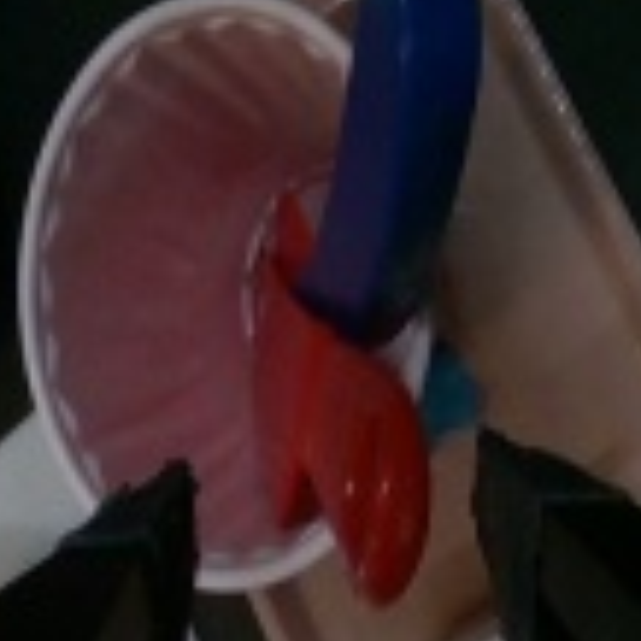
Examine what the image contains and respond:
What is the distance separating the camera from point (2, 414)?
0.358 m

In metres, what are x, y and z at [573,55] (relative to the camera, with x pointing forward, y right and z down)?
(0.297, 0.080, -0.062)

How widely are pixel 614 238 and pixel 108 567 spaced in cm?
22.0

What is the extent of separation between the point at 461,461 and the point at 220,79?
130 millimetres

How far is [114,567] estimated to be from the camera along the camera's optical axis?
104 mm

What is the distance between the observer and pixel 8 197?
360 mm

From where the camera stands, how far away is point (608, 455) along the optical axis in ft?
0.951

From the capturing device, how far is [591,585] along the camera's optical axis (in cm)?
10.2

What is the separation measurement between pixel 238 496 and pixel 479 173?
122mm

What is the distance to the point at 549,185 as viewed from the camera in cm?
29.7

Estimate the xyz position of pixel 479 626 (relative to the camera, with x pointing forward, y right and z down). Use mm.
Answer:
(296, 51, 74)

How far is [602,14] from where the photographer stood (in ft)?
0.967

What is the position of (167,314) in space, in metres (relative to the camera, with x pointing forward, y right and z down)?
(0.249, -0.041, -0.001)

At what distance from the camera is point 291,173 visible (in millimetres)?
256

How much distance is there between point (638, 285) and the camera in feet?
0.937
